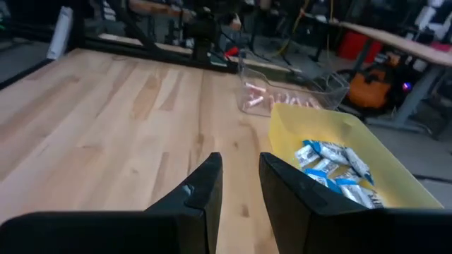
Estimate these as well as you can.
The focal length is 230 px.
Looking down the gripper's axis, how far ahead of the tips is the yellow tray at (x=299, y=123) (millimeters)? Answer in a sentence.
To be level with the yellow tray at (x=299, y=123), the gripper must still advance 337 millimeters.
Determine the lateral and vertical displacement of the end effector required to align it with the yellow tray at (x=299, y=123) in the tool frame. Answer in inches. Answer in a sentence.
The alignment correction needed for the yellow tray at (x=299, y=123) in the end effector's frame is 5.4 inches to the right and 4.1 inches down.
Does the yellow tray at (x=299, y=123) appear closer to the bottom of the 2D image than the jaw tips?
No.
